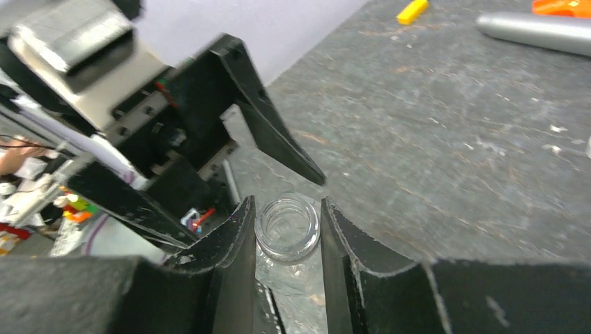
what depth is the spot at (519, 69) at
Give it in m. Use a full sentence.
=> The distance between the lens and the spot at (519, 69) is 0.357 m.
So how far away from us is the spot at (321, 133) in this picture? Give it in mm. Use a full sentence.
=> The depth of the spot at (321, 133) is 488 mm.
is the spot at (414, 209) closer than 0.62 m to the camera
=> Yes
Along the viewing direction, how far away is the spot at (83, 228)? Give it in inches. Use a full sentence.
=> The range from the camera to the spot at (83, 228) is 30.8 in.
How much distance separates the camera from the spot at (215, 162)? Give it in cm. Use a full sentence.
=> In this image, the depth of the spot at (215, 162) is roughly 25.3 cm.
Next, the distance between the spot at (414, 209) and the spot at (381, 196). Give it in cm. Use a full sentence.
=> A string stretched from the spot at (414, 209) to the spot at (381, 196) would measure 4.3 cm.
